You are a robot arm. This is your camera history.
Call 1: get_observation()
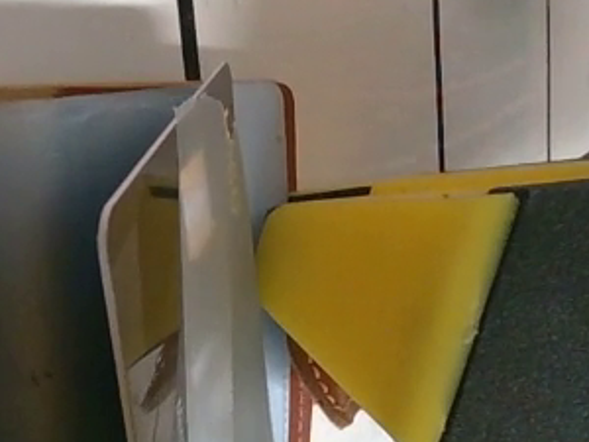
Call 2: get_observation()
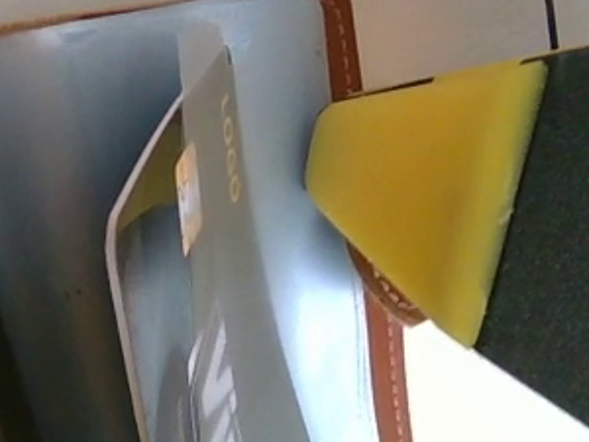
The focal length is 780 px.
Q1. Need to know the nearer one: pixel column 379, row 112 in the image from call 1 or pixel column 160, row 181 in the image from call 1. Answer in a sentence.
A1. That's pixel column 160, row 181 in the image from call 1.

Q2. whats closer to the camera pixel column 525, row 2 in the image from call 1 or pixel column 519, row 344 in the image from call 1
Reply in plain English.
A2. Pixel column 519, row 344 in the image from call 1, I think.

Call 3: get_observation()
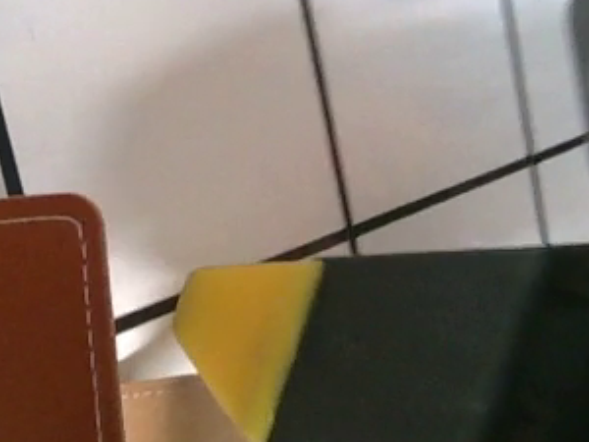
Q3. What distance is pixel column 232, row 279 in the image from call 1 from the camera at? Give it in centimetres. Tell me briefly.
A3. Roughly 11.6 cm.

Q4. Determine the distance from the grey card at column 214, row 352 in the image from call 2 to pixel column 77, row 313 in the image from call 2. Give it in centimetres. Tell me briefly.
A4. 2.1 cm or so.

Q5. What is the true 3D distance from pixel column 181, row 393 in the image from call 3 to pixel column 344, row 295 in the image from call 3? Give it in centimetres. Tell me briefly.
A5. roughly 5.5 cm

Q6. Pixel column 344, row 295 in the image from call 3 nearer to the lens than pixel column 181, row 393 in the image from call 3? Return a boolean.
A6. True

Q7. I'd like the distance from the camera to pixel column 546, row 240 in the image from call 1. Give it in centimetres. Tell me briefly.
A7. About 9.8 cm.

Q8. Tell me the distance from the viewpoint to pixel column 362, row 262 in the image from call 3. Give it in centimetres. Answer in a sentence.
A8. Pixel column 362, row 262 in the image from call 3 sits about 13.5 cm away.

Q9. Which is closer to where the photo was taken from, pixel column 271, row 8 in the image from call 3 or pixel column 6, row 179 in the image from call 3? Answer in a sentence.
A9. The closer one is pixel column 6, row 179 in the image from call 3.

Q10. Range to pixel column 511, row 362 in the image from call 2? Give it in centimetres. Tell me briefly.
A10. Estimated at 10.0 cm.

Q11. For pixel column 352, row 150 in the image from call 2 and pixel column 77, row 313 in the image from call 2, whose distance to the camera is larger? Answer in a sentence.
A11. Pixel column 352, row 150 in the image from call 2 is the farther one.

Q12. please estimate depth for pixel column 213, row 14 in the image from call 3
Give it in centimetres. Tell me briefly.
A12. Approximately 20.2 cm.

